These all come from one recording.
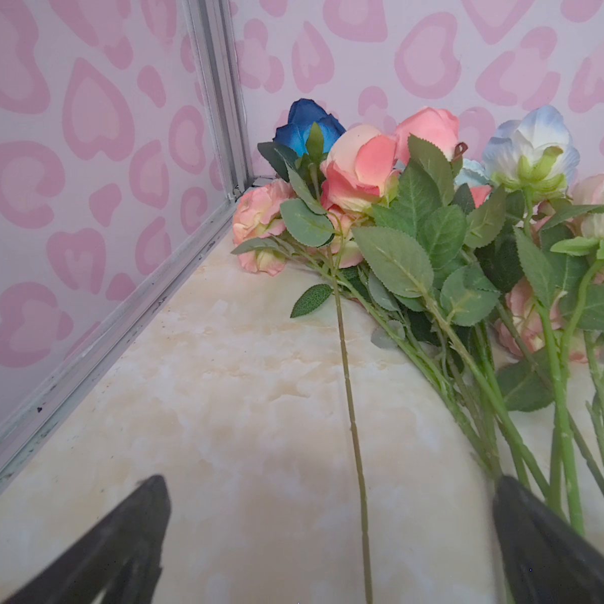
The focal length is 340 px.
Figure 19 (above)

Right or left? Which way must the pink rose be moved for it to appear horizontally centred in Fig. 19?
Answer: left
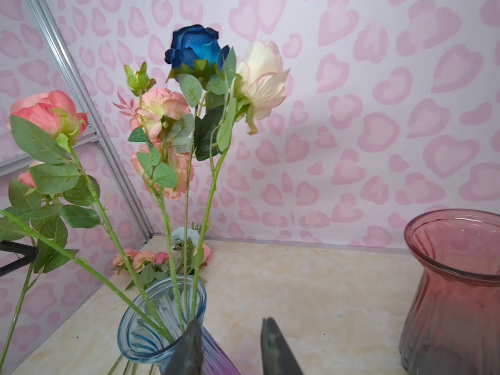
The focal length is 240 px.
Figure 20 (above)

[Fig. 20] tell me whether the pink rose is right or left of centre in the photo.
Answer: left
